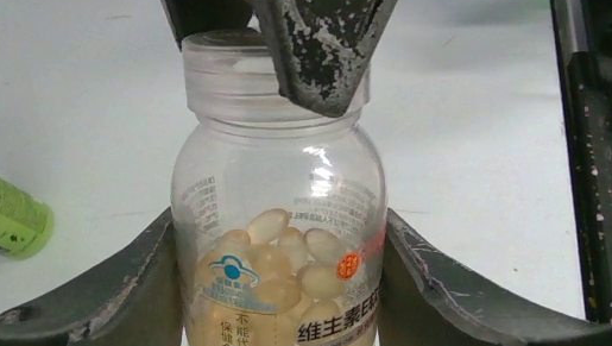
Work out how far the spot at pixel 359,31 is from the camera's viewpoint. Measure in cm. 8.5 centimetres
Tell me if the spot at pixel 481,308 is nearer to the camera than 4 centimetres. no
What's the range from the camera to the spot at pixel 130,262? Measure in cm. 10.1 centimetres
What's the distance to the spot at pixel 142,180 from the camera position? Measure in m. 0.409 metres
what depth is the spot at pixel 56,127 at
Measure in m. 0.444 metres
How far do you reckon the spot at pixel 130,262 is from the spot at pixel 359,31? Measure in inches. 2.4 inches
